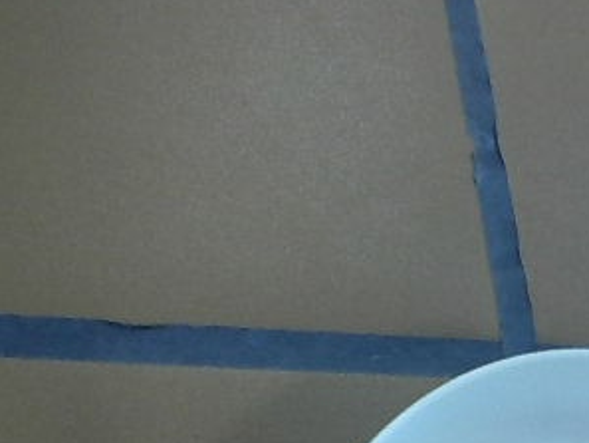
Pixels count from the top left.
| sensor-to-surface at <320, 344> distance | 21.6 cm |
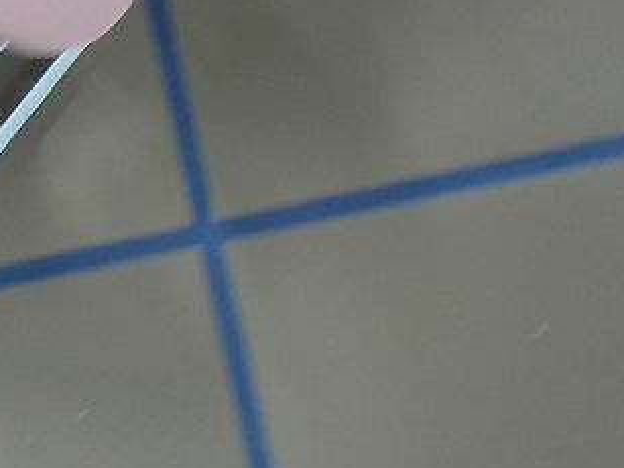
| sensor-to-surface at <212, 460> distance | 40.0 cm |
